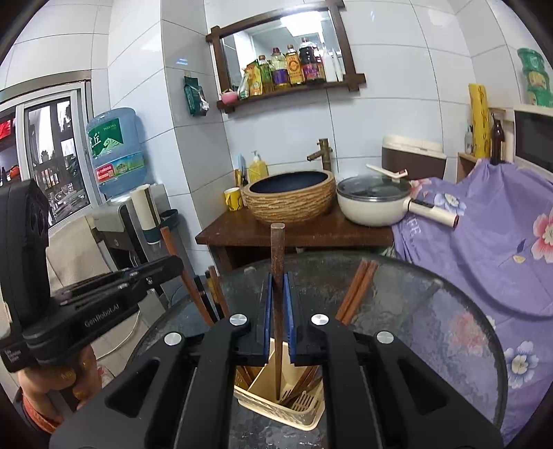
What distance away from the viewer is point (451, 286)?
0.360m

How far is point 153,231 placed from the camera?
76.4 cm

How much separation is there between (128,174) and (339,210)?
925mm

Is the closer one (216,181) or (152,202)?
(152,202)

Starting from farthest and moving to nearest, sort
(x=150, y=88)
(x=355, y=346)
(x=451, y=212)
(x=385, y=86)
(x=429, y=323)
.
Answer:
(x=385, y=86) > (x=150, y=88) > (x=451, y=212) > (x=429, y=323) > (x=355, y=346)

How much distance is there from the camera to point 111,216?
693 mm

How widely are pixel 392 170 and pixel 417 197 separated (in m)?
0.197

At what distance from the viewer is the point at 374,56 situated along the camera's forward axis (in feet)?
2.337

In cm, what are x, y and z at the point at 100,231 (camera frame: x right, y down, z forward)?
(-88.3, 4.2, 80.2)

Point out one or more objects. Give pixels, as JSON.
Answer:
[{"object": "water dispenser", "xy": [118, 152]}]

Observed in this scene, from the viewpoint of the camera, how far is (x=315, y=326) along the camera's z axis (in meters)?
0.075

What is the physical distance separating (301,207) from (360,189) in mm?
218

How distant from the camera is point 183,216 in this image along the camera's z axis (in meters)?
0.950

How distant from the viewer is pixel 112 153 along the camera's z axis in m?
0.658

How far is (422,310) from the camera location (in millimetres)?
339

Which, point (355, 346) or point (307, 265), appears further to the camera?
point (307, 265)

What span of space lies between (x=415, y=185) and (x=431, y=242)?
24.2cm

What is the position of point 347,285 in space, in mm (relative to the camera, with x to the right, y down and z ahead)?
(171, 148, 476)
